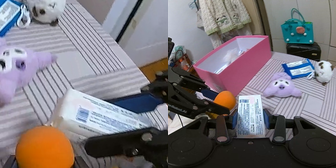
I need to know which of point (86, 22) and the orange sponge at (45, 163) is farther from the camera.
Point (86, 22)

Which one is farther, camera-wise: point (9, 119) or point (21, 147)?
Point (9, 119)

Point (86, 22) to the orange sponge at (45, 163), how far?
About 370 millimetres

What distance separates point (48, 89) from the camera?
About 312 millimetres

